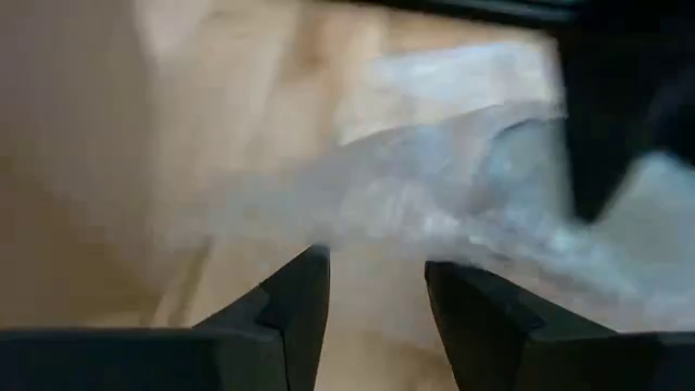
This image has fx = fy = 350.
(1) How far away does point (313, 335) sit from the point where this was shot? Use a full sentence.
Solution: In this image, the depth of point (313, 335) is roughly 0.076 metres.
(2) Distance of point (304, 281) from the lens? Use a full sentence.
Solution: From where the picture was taken, point (304, 281) is about 0.078 metres away.
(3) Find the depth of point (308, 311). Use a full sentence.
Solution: Point (308, 311) appears at a camera distance of 0.071 metres.
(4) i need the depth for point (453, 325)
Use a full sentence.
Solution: Looking through the camera, point (453, 325) is about 0.085 metres away.
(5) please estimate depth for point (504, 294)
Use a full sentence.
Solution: From where the picture was taken, point (504, 294) is about 0.071 metres away.
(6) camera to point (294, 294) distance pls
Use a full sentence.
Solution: The range from the camera to point (294, 294) is 0.071 metres.
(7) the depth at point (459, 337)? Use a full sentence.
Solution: The estimated depth of point (459, 337) from the camera is 0.082 metres.
